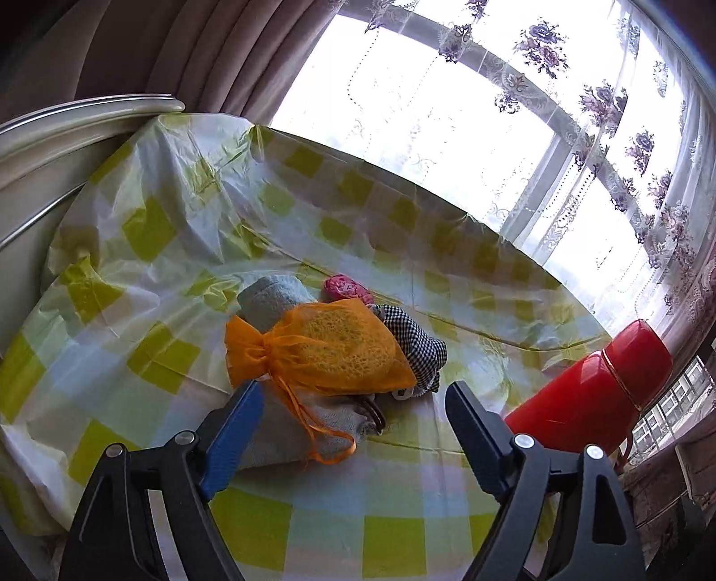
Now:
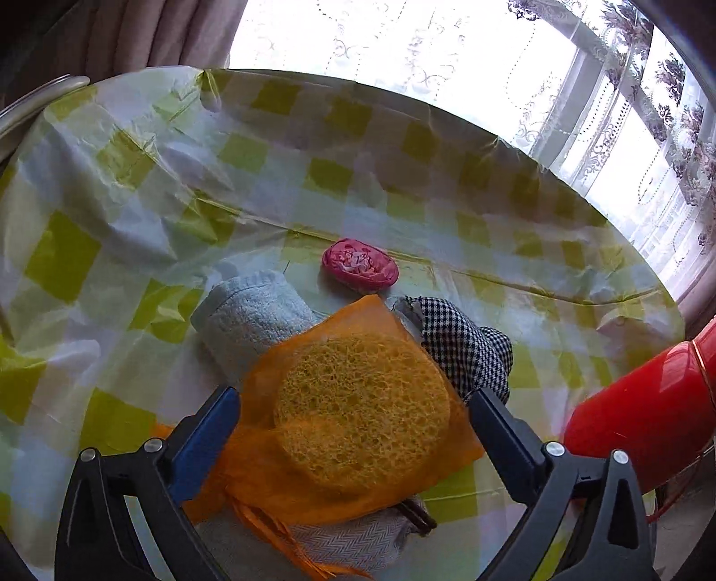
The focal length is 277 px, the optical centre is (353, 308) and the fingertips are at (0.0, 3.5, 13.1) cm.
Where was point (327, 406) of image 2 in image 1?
[327, 339]
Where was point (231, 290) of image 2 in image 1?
[272, 280]
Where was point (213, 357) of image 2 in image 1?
[249, 321]
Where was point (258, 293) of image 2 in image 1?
[289, 286]
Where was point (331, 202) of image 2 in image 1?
[333, 250]
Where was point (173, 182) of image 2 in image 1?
[229, 207]
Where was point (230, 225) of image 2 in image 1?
[262, 250]
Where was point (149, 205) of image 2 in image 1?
[212, 218]
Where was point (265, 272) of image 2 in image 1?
[291, 277]
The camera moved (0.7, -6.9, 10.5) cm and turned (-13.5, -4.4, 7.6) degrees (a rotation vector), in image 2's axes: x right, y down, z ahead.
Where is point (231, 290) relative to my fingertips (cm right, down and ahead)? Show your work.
In image 1: (272, 280)
Lens distortion: small
With the camera's turn undone = (272, 280) rotated by (13.5, 4.4, -7.6) degrees = (284, 223)
Shift in y = 223 − 290 = -67 px
Pixels from centre = 223 − 308 = -85 px
Depth = (focal length × move down − pixels from centre × move ahead) ÷ shift = (277 × (-6.9) − (-85) × 10.5) ÷ (-67) = (-1911.3 − (-892.5)) ÷ (-67) = -1018.8 ÷ (-67) = 15.2 cm
Right of the camera ≈ -7.2 cm
Down from the camera ≈ -1.1 cm
Offset = (right, down, depth) − fingertips = (-7.2, -1.1, 15.2) − (0.0, 3.5, 13.1) = (-7.2, -4.6, 2.1) cm
If I closed now, would that point be between the fingertips? no
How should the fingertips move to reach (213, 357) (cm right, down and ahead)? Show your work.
In image 1: (249, 321)
Lens distortion: large, but it has little effect on this depth
With the camera's turn undone = (249, 321) rotated by (13.5, 4.4, -7.6) degrees = (270, 268)
Shift in y = 268 − 357 = -89 px
Pixels from centre = 268 − 308 = -40 px
Depth = (focal length × move down − pixels from centre × move ahead) ÷ shift = (277 × (-6.9) − (-40) × 10.5) ÷ (-89) = (-1911.3 − (-420)) ÷ (-89) = -1491.3 ÷ (-89) = 16.8 cm
Right of the camera ≈ -9.5 cm
Down from the camera ≈ 3.3 cm
Offset = (right, down, depth) − fingertips = (-9.5, 3.3, 16.8) − (0.0, 3.5, 13.1) = (-9.5, -0.2, 3.7) cm
If I closed now, would that point be between the fingertips? no
